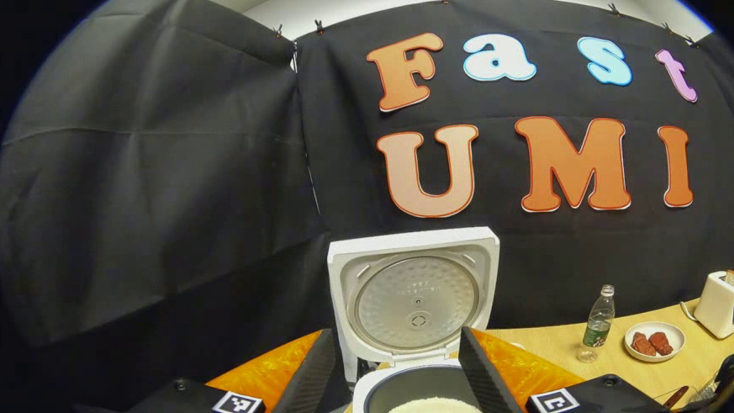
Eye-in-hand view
Tell me if point x=510, y=168 is nearer to the camera than 38 cm. Write 1 for yes and 0 for no. 0
At what distance from the camera does point x=245, y=341 appear in centimeters? 60.4 cm
Does point x=573, y=387 appear deeper in the image than point x=512, y=119? Write 1 for yes and 0 for no. 0
Distance, point x=573, y=387 to point x=547, y=138 in centimeters? 77.1 cm
Tell me how far into the scene point x=442, y=387 sits, measured from the camera. (Unit: centimeters) 34.6 cm
Can you tell how far point x=547, y=138 is from the camera in centimeters? 61.2 cm
Estimate the camera's range to point x=373, y=251. (Unit: centimeters) 33.0 cm
